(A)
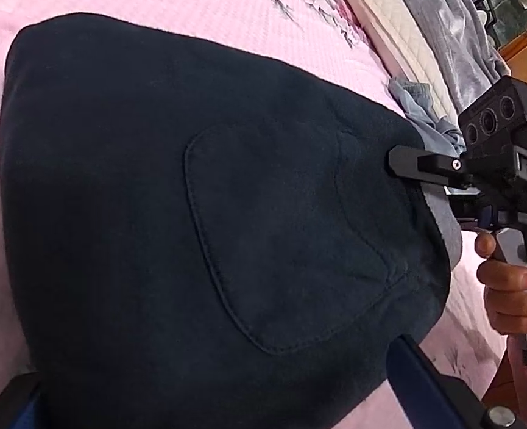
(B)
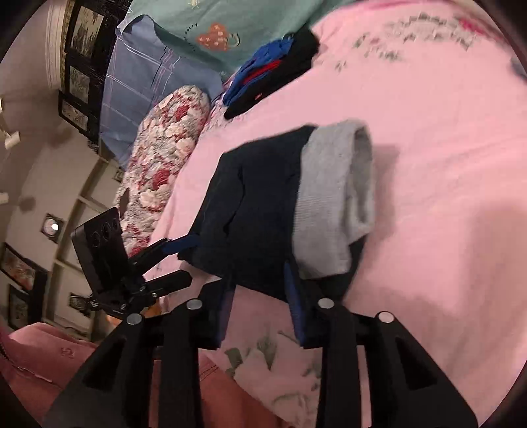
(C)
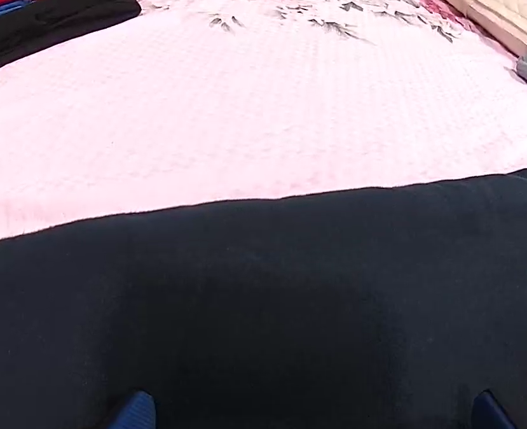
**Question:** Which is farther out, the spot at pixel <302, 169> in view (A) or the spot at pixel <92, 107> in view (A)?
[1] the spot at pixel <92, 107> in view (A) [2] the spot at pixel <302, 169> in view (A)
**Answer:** [2] the spot at pixel <302, 169> in view (A)

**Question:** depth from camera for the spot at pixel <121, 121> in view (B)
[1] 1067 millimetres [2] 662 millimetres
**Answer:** [1] 1067 millimetres

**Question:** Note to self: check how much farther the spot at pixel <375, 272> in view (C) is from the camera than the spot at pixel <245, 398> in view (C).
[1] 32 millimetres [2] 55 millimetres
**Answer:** [1] 32 millimetres

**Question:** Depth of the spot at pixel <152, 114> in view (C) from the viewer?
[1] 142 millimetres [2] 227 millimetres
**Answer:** [2] 227 millimetres

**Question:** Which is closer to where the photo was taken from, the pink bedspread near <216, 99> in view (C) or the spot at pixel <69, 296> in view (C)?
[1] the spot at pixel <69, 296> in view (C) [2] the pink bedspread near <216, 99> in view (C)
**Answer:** [1] the spot at pixel <69, 296> in view (C)

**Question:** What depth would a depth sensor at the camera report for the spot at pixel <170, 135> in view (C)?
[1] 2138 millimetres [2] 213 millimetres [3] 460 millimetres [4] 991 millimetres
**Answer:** [2] 213 millimetres

